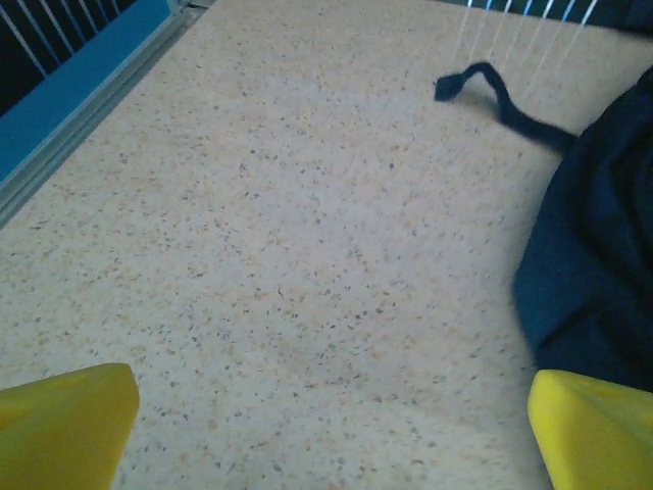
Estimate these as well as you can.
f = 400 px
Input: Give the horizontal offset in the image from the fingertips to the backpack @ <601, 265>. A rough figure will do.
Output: Right 12 cm
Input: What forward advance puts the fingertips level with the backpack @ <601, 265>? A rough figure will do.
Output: 9 cm
